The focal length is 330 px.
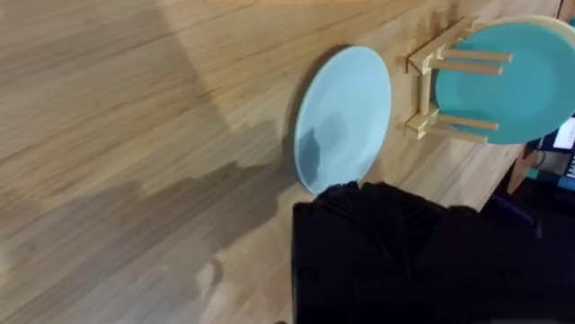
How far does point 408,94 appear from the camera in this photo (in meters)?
0.317

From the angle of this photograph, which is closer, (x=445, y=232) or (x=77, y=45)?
(x=77, y=45)

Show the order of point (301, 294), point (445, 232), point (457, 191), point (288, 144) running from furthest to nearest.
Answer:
point (457, 191) > point (288, 144) > point (445, 232) > point (301, 294)

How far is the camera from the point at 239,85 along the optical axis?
0.178m

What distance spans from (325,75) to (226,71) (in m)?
0.072

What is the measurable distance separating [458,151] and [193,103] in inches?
17.27

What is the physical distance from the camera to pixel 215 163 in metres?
0.182

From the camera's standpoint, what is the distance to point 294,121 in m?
0.216

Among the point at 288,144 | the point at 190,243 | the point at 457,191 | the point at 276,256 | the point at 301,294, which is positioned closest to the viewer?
the point at 301,294

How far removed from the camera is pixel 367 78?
24.8cm

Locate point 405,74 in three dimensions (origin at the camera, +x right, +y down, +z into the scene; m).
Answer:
(0.111, -0.084, 0.301)

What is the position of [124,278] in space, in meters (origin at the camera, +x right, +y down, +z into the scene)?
(-0.080, 0.057, 0.164)

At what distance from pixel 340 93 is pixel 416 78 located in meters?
0.128

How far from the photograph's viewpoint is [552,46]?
0.260 m

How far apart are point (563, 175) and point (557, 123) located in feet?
7.342

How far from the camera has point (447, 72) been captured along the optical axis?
31.7 cm

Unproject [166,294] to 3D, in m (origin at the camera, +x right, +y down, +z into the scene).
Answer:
(-0.067, 0.073, 0.185)

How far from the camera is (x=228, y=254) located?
0.690 ft

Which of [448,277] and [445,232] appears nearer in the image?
[448,277]

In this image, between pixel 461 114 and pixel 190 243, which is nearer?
pixel 190 243

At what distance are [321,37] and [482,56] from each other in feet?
0.537

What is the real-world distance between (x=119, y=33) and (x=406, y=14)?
0.231m

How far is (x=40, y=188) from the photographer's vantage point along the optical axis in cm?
12.7
